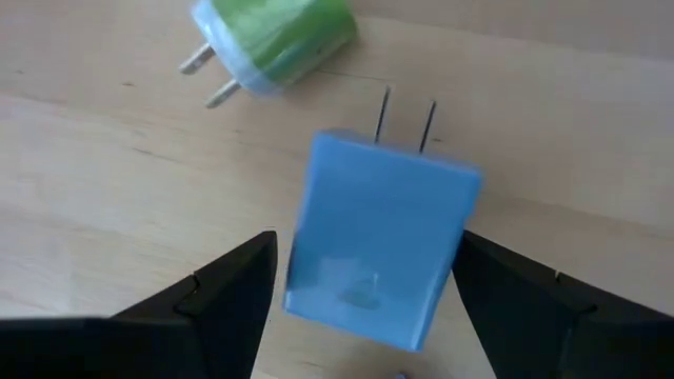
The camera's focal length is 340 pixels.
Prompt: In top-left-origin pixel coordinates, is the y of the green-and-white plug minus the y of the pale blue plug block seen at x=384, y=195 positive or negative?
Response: Negative

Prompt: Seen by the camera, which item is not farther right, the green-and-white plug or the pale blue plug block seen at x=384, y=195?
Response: The green-and-white plug

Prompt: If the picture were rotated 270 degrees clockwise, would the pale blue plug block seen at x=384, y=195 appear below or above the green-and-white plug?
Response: Above

